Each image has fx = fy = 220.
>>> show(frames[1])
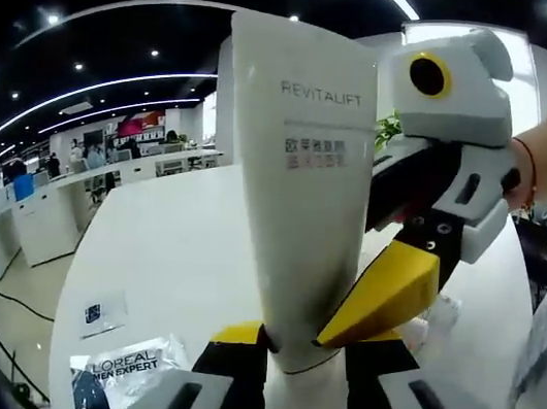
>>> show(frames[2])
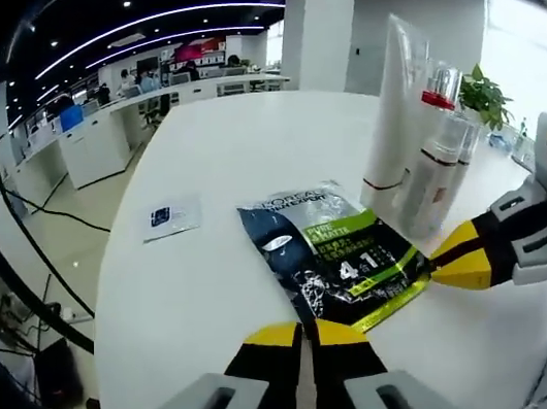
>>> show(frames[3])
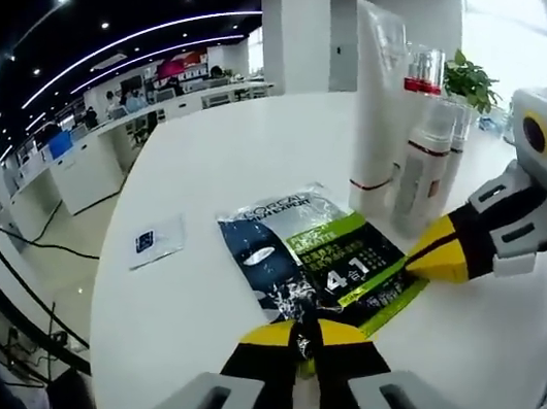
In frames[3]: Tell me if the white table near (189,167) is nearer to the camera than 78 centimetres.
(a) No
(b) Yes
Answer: b
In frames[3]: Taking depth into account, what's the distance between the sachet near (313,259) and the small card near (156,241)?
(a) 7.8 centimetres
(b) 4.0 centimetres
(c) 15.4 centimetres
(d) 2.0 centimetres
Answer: c
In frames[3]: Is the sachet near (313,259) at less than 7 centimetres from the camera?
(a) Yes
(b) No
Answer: b
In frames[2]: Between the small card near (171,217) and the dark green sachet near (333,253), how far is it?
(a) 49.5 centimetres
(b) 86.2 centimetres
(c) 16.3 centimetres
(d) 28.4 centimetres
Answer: c
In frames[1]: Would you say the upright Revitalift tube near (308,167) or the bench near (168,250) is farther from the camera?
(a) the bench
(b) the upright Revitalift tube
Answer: a
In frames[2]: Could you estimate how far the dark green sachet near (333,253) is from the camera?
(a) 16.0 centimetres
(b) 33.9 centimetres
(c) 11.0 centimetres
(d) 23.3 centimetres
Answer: a
